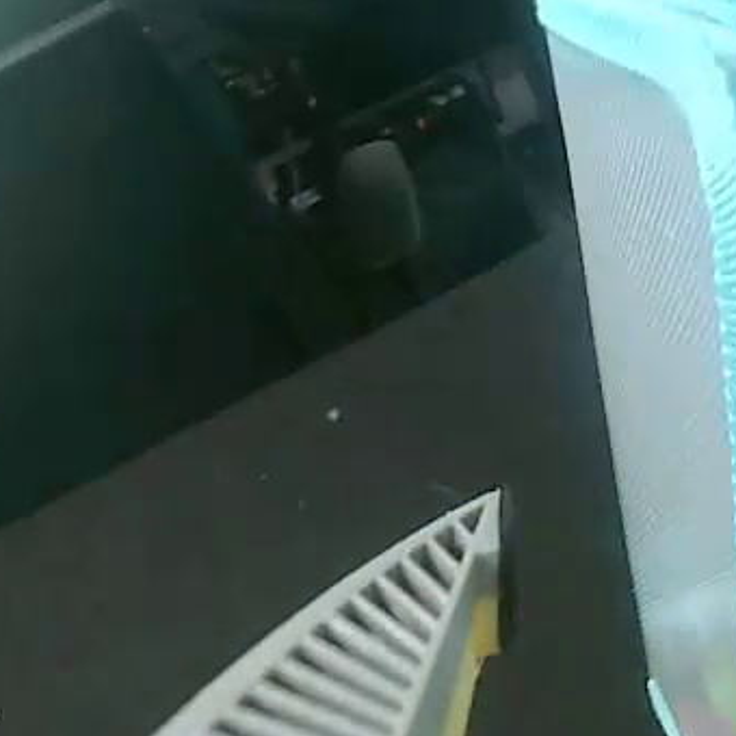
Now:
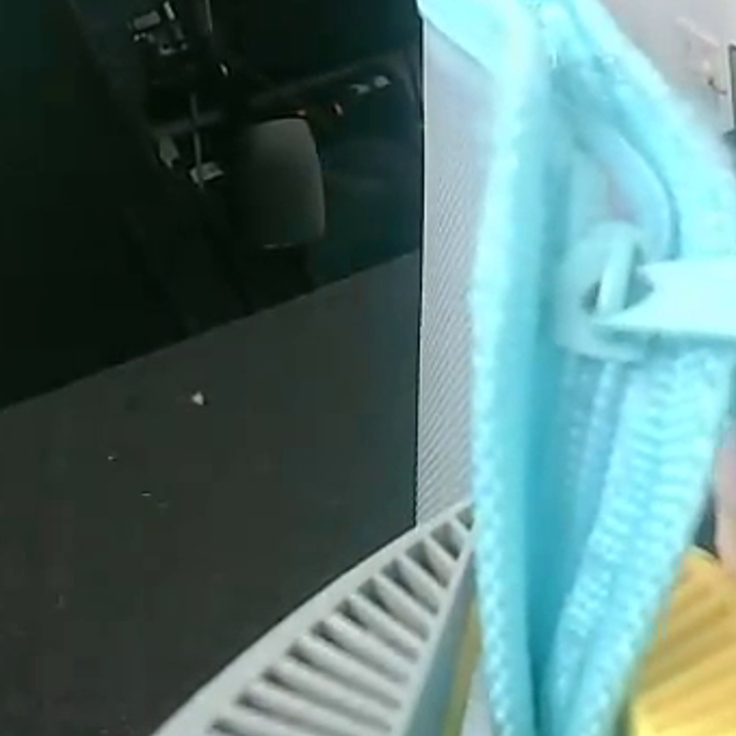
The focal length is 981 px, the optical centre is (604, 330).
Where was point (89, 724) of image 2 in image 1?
hidden
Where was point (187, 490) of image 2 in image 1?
[333, 498]
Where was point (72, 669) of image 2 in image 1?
hidden
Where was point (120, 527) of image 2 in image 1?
[279, 536]
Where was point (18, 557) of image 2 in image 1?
[195, 572]
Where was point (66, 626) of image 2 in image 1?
[245, 629]
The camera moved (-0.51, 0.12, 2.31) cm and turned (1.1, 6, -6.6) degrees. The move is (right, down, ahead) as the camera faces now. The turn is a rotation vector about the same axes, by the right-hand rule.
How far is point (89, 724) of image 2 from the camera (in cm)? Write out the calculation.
Same point in image 1: hidden, so can't triangulate
Estimated depth: about 32.6 cm
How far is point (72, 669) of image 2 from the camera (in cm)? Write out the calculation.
Same point in image 1: hidden, so can't triangulate
Estimated depth: about 34.6 cm
